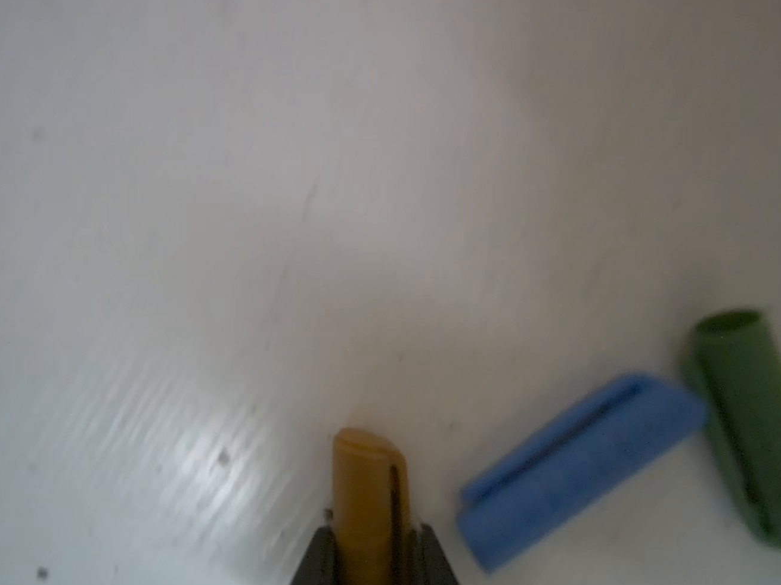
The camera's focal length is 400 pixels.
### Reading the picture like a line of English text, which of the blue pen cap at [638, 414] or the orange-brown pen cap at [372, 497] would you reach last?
the blue pen cap

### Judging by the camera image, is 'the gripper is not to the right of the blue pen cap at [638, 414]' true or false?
true

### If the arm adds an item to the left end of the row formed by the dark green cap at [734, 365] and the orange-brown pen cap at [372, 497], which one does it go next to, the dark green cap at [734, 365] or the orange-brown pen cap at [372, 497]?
the orange-brown pen cap

